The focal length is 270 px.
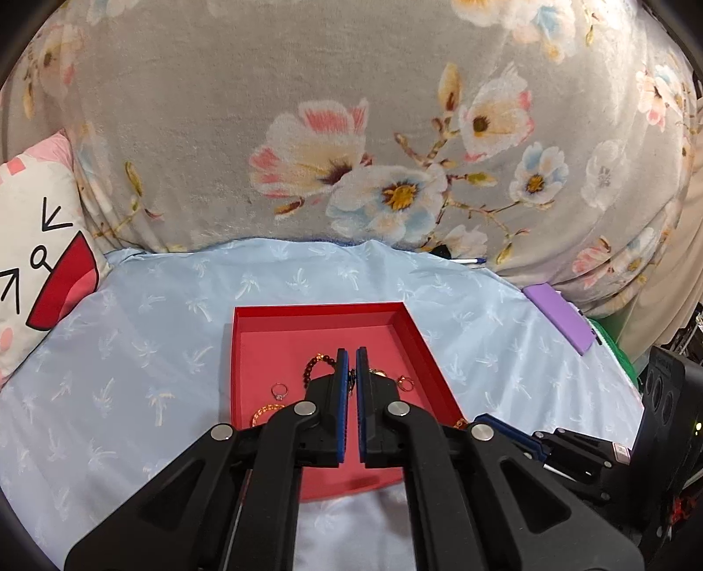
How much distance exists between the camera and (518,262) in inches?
23.01

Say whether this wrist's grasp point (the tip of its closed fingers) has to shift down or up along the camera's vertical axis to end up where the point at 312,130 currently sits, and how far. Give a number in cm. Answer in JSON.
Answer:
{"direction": "up", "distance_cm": 26.2}

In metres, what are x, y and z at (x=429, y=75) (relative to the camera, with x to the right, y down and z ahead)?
(0.113, -0.304, 0.294)

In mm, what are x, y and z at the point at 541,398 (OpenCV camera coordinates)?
(323, 192, 346)

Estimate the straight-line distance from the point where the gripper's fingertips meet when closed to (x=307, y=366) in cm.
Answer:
22.1

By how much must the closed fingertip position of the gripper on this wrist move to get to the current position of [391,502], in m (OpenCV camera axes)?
(0.041, 0.191, 0.081)

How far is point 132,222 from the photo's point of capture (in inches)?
14.86

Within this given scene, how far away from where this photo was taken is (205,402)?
0.26 m

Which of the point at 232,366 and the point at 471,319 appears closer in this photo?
the point at 232,366

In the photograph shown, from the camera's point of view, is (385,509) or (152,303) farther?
(152,303)

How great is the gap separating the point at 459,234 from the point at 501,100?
311 millimetres

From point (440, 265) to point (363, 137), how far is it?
1.003ft

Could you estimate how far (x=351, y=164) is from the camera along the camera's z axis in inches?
15.94

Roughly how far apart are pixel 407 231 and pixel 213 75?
0.45 m

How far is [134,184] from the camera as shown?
0.33 metres

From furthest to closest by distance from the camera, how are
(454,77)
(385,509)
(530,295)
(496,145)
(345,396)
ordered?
(530,295)
(496,145)
(454,77)
(385,509)
(345,396)

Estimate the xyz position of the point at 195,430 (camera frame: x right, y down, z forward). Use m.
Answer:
(-0.172, 0.160, 0.230)

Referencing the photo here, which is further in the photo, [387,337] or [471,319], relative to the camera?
[471,319]

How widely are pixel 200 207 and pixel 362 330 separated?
0.35m

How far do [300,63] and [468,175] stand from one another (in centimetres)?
34.8

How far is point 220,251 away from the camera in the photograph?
460mm

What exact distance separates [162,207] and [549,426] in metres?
0.74

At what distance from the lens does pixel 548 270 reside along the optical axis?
1.991 ft

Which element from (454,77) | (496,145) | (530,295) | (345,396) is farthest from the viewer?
(530,295)

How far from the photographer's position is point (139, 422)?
208 millimetres

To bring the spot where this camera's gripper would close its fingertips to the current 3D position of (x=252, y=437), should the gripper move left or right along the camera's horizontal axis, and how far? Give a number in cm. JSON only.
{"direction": "left", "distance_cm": 3.1}

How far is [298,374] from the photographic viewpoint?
324mm
